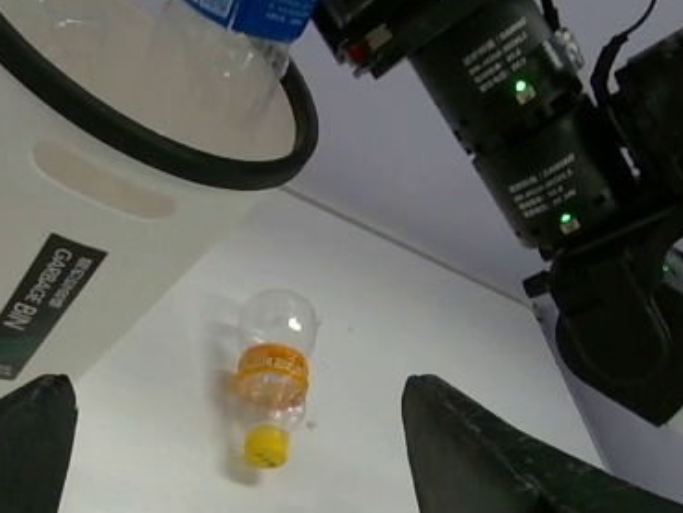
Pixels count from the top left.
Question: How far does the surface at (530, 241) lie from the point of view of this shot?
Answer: Looks like 32.9 centimetres.

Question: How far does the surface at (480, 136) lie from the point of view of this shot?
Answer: Looks like 31.1 centimetres.

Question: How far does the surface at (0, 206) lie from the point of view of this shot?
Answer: Looks like 29.5 centimetres.

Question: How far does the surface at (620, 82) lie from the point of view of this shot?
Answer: Looks like 30.1 centimetres.

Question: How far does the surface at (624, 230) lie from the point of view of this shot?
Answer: Looks like 30.9 centimetres.

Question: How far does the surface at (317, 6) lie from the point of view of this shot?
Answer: Looks like 32.8 centimetres.

